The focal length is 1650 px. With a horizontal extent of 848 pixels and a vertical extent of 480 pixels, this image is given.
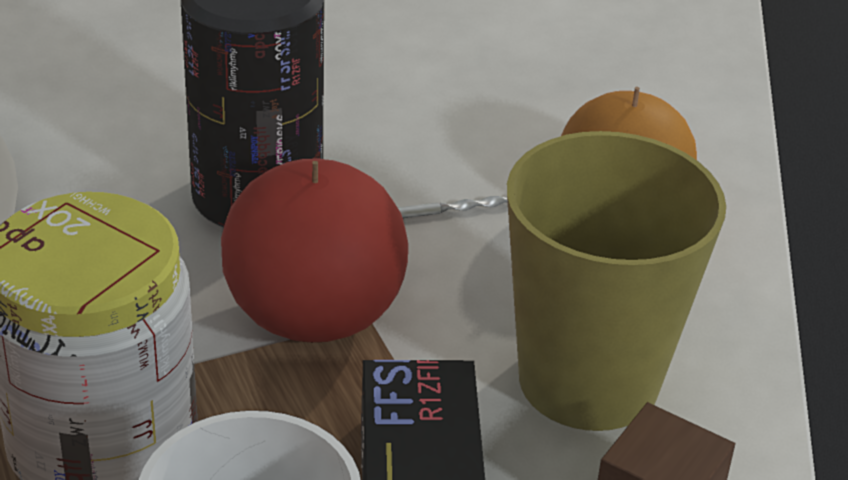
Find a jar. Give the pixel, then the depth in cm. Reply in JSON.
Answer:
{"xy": [92, 337], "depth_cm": 61.0}

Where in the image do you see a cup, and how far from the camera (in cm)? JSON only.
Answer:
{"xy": [601, 306], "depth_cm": 65.8}

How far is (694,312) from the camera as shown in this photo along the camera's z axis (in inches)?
30.70

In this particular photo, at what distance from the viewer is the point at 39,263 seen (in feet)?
2.029

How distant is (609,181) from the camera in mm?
718

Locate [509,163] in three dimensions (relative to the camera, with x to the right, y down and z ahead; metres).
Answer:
(0.045, -0.040, 0.866)

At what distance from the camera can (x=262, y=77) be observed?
2.460ft

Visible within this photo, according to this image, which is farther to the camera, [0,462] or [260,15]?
[260,15]

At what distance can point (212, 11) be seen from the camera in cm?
73.9

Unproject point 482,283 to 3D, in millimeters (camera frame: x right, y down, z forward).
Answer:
(28, 21, 789)

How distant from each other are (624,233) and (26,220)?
0.259m

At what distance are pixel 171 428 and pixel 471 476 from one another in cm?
12.2

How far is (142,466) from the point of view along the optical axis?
0.655 meters

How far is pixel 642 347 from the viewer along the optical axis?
67.9cm

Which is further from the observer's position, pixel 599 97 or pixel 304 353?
pixel 599 97

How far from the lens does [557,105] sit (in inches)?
35.86

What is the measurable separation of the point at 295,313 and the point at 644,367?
15.0cm

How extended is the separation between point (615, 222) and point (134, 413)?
0.753 feet

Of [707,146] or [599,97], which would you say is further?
[707,146]
